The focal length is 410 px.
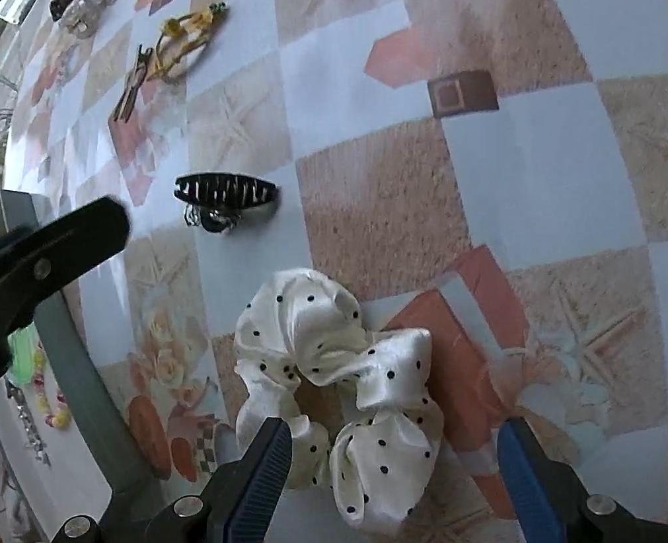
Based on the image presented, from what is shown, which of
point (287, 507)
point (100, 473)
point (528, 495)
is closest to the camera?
point (528, 495)

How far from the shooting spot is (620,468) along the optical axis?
0.356ft

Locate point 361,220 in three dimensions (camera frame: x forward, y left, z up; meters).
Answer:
(0.160, -0.010, 0.020)

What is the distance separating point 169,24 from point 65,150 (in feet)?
0.477

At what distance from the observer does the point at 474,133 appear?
14.1cm

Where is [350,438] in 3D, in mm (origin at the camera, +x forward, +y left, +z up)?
(123, -4, -54)

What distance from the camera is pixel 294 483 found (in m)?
0.133

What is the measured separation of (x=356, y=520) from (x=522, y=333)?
8.5cm

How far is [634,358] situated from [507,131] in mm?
95

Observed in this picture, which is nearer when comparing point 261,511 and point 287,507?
point 261,511

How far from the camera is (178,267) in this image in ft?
0.669

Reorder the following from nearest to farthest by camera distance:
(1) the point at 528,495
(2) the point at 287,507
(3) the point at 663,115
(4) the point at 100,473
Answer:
(1) the point at 528,495 → (3) the point at 663,115 → (2) the point at 287,507 → (4) the point at 100,473

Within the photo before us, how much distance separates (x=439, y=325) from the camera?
14.4 centimetres

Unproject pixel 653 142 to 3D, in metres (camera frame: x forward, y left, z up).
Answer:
(0.110, -0.114, 0.053)

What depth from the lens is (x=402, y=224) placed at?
0.152 m

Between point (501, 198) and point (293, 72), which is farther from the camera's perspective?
point (293, 72)

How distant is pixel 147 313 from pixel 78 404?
7.9 centimetres

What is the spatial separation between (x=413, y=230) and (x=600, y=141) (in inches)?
3.14

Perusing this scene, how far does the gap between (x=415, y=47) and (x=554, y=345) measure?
5.23 inches

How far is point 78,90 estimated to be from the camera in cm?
28.3

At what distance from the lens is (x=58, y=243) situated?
0.319 feet

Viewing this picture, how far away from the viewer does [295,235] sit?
0.173 metres

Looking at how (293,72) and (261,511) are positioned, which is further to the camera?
(293,72)
